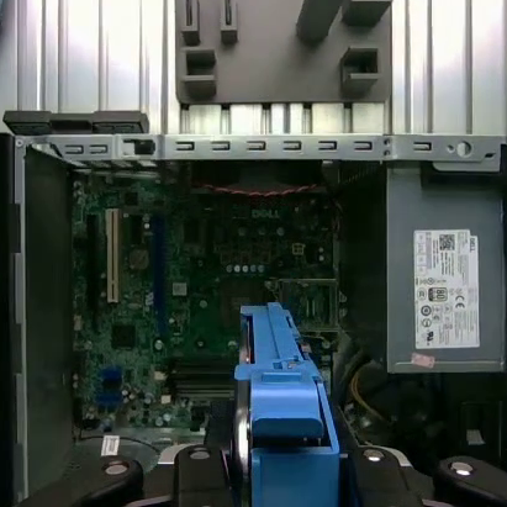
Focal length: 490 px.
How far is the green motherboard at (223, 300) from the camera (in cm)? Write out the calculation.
Physical span ≈ 24.6 cm
Edges: (74, 300), (341, 300)
Span in the image = 341 − 74 = 267 px
Depth = focal length × physical span / span in the image = 490 × 24.6 / 267 = 45.1 cm
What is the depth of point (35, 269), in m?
0.332
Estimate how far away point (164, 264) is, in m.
0.454
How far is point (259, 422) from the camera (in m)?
0.115
